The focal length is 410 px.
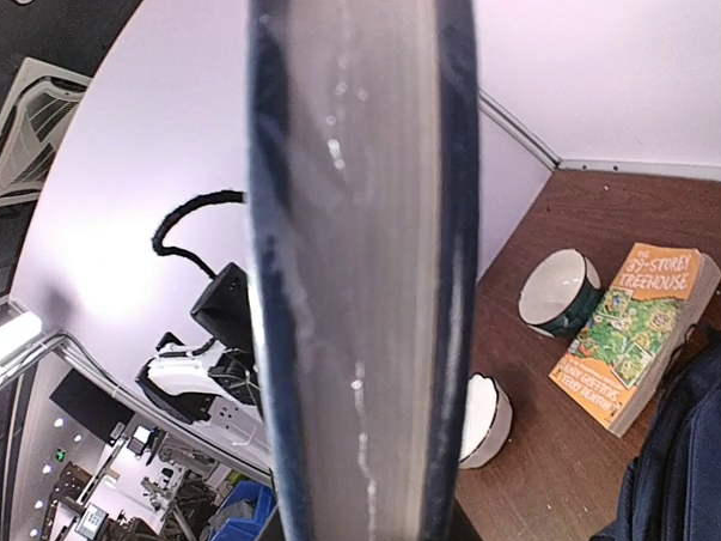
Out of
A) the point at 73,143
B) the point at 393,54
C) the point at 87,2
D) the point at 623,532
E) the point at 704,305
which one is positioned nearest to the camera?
the point at 393,54

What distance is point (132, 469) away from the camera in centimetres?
322.8

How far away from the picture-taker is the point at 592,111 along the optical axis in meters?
0.52

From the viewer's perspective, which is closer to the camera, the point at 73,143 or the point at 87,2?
the point at 73,143

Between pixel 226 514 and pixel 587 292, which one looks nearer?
pixel 587 292

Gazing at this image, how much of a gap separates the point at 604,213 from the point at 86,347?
1.11 metres

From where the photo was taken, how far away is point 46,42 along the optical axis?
4.826 ft

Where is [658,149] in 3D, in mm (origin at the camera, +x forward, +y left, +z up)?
(451, -424, 171)

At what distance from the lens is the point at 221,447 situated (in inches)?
33.34

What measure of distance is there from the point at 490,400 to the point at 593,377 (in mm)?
147

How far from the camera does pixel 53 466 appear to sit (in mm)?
3276

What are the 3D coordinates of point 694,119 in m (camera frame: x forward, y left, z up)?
(0.335, -0.387, 0.173)

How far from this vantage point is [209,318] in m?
0.31

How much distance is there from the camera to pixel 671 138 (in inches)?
15.90

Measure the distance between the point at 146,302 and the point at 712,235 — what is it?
980 millimetres

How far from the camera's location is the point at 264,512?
92.2 centimetres

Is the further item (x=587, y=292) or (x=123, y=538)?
(x=123, y=538)

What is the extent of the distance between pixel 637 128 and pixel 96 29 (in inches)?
103.52

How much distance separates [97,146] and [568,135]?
94.3 centimetres

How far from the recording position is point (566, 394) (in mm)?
426

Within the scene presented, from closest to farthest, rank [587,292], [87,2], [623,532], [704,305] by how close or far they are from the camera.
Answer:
[623,532] → [704,305] → [587,292] → [87,2]

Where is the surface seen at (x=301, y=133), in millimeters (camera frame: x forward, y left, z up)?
(49, 7, 17)

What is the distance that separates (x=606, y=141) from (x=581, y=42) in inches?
8.99
